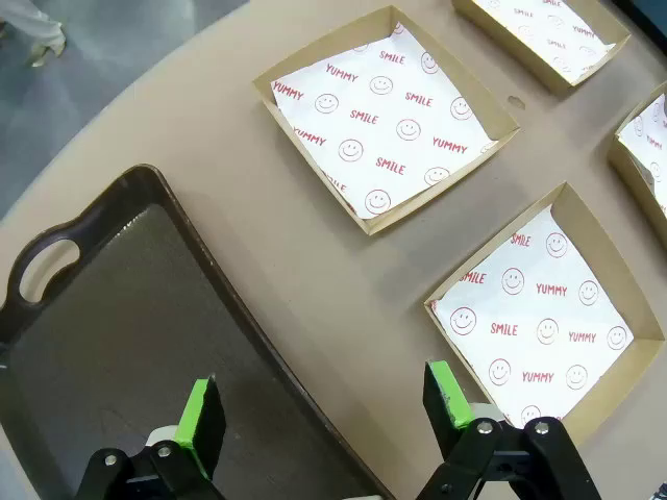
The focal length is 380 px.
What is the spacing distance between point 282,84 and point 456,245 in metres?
0.178

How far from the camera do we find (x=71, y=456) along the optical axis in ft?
0.795

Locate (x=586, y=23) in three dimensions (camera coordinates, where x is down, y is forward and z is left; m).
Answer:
(-0.231, 0.255, -0.256)

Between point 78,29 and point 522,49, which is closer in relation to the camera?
point 522,49

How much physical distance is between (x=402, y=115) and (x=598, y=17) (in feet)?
0.833

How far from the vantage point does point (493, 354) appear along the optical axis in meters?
0.228

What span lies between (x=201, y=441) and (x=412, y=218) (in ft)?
0.648

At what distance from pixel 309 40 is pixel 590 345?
1.094 feet

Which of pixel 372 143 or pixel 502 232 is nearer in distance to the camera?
pixel 502 232

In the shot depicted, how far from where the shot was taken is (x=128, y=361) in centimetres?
25.2

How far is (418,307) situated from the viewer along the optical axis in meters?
0.244

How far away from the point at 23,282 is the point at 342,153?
1.038 feet

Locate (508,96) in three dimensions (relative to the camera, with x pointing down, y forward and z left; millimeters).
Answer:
(-133, 268, -150)

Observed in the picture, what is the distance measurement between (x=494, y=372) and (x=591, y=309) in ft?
0.285

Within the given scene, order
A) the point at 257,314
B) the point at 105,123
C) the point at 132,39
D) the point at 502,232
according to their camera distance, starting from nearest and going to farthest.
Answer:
the point at 502,232 < the point at 257,314 < the point at 105,123 < the point at 132,39

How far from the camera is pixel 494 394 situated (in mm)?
224

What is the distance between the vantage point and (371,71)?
0.890ft

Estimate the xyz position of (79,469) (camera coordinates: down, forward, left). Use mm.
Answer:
(182, 239, 213)

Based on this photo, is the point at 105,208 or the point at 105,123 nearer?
the point at 105,208

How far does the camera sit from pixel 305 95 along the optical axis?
27.6 centimetres

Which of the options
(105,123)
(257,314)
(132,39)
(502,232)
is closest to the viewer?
(502,232)

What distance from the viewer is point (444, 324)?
23.3 centimetres

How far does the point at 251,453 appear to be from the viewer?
0.232 metres
